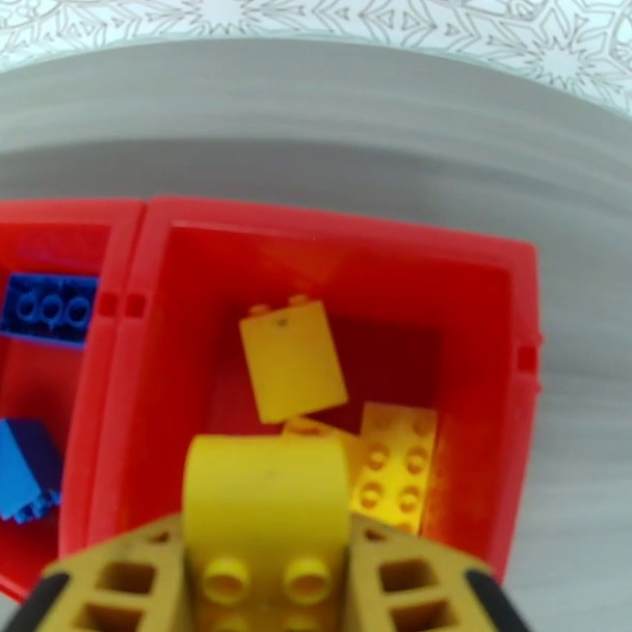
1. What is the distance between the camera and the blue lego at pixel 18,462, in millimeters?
158mm
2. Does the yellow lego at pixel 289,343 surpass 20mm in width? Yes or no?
Yes
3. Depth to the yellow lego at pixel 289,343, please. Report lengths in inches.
6.1in
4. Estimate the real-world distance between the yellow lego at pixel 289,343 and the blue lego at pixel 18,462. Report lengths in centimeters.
12.9cm
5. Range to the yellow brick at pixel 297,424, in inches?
6.2in
